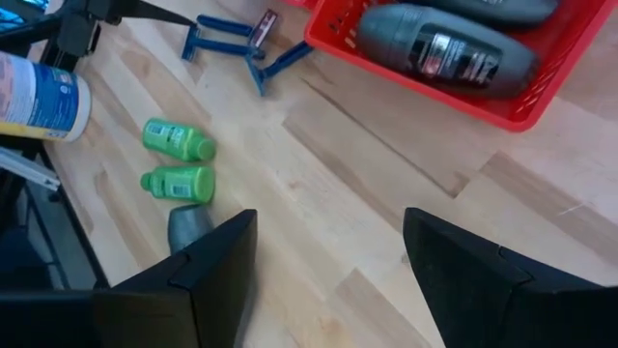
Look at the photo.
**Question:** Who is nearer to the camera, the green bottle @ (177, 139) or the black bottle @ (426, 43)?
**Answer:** the black bottle

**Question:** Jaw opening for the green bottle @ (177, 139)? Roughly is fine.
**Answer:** 3 centimeters

